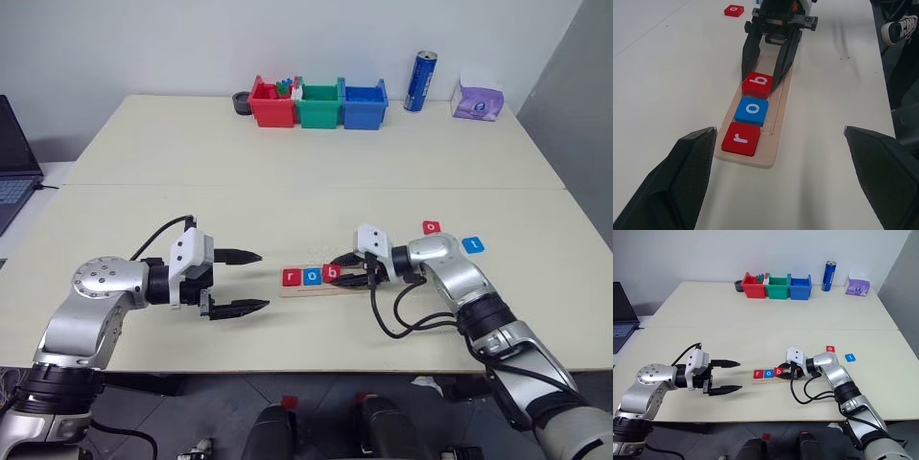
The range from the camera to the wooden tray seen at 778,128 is 189 mm.
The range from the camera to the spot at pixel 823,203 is 151 mm.
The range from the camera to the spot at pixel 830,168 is 169 mm.
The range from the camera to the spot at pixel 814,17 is 207 mm.
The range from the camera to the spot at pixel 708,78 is 245 mm.
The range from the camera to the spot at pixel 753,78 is 216 mm.
